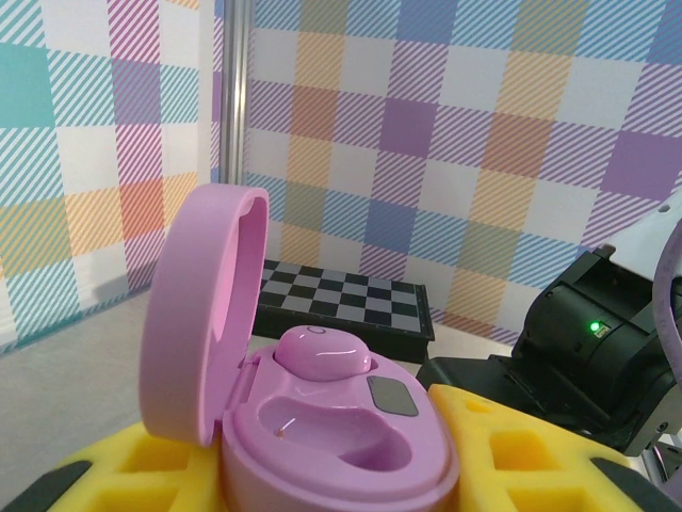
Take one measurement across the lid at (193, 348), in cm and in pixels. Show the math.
Physical size ~ 3.8 cm
Opposite edges: (176, 440), (225, 185)
Size in pixels = sqrt((225 - 176)**2 + (440 - 185)**2) = 260 px
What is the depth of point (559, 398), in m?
0.23
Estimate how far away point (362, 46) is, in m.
0.69
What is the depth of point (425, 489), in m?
0.06
